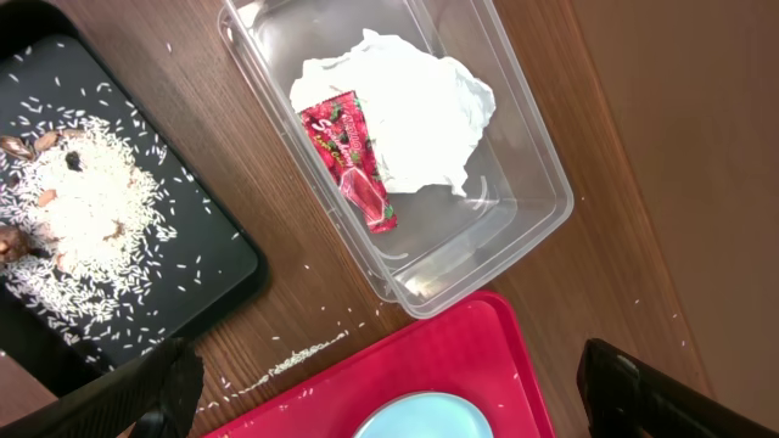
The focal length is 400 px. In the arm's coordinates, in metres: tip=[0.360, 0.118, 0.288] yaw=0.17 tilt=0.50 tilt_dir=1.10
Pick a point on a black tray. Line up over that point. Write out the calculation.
Black tray: pixel (57, 67)
Going straight down, the gripper lands at: (290, 236)
Error right in the picture ≈ -0.186 m
Error up in the picture ≈ 0.140 m
Picture right, in the arm's axes = (cos(yaw), sin(yaw)) = (cos(0.17), sin(0.17)) = (0.986, 0.169)
Picture up, in the arm's axes = (-sin(yaw), cos(yaw)) = (-0.169, 0.986)
Move = error right × picture right + error up × picture up = -0.186 × (0.986, 0.169) + 0.140 × (-0.169, 0.986) = (-0.207, 0.107) m
New position = tip + move = (0.360, 0.118) + (-0.207, 0.107) = (0.153, 0.225) m
Distance to move = √((-0.207)² + 0.107²) = 0.233 m
Already lined up (within 0.02 m)? 0.233 ≥ 0.02, so no
